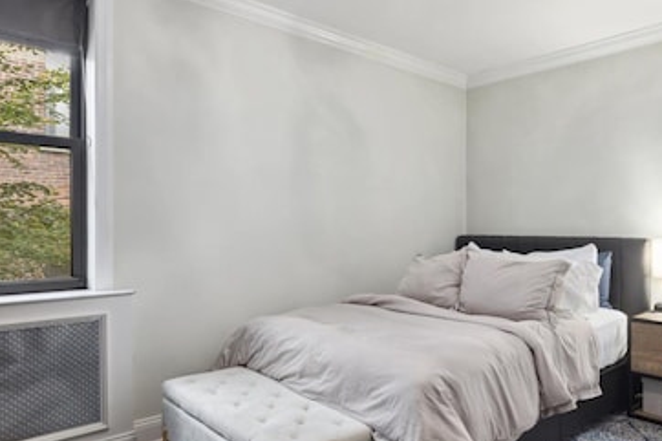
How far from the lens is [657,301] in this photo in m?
3.30

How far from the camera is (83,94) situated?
3.10 meters

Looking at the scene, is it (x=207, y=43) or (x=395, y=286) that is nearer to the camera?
(x=207, y=43)

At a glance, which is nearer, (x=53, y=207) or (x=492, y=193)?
(x=53, y=207)

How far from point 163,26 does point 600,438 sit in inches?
134

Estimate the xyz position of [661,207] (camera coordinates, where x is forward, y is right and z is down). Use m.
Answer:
(3.29, 2.28, -0.09)

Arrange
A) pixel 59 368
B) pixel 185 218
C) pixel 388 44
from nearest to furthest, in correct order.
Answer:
pixel 59 368
pixel 185 218
pixel 388 44

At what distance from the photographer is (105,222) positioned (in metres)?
3.01

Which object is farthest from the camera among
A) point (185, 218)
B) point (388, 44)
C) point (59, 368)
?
point (388, 44)

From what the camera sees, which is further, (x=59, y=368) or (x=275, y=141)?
(x=275, y=141)

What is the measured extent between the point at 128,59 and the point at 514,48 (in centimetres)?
266

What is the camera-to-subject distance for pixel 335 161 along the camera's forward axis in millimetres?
3901

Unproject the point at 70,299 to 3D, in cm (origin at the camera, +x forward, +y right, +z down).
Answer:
(278, -122, 39)

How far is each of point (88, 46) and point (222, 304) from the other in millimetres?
1576

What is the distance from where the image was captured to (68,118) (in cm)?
309

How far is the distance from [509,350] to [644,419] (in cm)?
137

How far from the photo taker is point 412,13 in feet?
11.4

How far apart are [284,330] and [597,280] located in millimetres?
1976

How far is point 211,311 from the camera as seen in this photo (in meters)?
3.35

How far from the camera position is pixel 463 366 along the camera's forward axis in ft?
6.94

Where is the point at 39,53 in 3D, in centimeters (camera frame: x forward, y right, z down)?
(305, -145, -84)

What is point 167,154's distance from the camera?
127 inches

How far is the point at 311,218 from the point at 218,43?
125 cm
